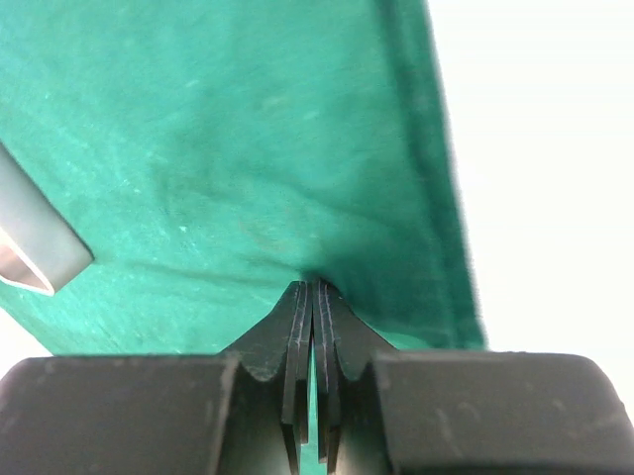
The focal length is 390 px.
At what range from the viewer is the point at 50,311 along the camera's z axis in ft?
1.219

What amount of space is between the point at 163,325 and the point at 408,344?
17.1 cm

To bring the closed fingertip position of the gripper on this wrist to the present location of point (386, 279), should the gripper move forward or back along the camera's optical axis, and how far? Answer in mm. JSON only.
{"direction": "back", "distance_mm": 28}

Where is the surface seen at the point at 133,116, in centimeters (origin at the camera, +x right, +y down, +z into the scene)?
(-6.1, -4.0, 13.0)

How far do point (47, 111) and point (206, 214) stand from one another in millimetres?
79

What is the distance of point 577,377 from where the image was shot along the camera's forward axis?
3.1cm

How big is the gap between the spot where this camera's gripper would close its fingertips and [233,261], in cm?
3.3

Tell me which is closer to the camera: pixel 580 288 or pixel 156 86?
pixel 580 288

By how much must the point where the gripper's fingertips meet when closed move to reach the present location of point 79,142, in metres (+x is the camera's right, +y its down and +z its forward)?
(-0.093, -0.057, 0.008)

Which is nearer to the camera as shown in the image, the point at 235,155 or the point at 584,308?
the point at 584,308

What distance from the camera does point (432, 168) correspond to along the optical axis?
9.1 cm

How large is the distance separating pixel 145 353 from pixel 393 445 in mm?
326

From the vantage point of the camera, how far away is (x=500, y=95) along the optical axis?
0.076 m

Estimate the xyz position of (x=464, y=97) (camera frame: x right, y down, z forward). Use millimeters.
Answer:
(30, -28, 79)

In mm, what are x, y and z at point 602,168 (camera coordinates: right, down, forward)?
(56, -13, 75)

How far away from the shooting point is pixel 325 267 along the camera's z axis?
13.2cm

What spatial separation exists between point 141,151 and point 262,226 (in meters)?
0.053

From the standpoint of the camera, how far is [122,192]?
0.545 feet

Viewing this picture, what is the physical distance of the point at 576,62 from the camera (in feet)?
0.220

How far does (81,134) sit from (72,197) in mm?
54

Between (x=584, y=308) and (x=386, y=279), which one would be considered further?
(x=386, y=279)

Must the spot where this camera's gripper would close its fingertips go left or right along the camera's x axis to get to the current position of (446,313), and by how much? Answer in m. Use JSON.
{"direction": "right", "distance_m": 0.043}

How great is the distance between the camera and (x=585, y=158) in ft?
0.248

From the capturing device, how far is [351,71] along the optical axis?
3.32 inches

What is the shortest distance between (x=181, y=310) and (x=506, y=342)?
16.7 centimetres
